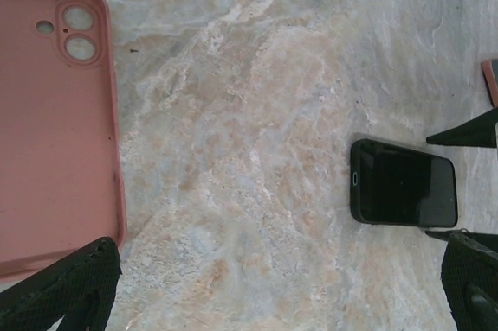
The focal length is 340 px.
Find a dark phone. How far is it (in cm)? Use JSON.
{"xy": [402, 185], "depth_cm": 31.9}
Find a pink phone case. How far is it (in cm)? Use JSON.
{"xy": [51, 119], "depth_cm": 17.5}
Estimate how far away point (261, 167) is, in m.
0.25
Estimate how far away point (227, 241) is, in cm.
22.2
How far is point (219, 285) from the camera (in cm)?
21.4
